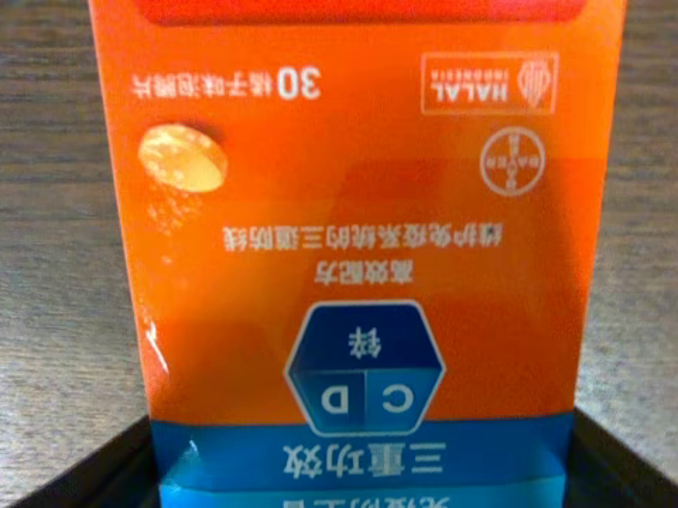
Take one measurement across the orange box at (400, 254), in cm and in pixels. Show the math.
Real size: about 6.6 cm
Edges: (126, 254), (593, 254)
Apparent size = 593 - 126 = 467 px
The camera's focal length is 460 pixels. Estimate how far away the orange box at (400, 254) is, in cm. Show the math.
Distance from the camera = focal length * real size / apparent size = 460 * 6.6 / 467 = 6.5 cm
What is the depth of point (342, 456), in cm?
6.9
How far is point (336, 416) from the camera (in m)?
0.068
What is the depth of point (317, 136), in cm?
6.0
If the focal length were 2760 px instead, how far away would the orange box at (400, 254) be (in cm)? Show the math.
Distance from the camera = focal length * real size / apparent size = 2760 * 6.6 / 467 = 39.0 cm
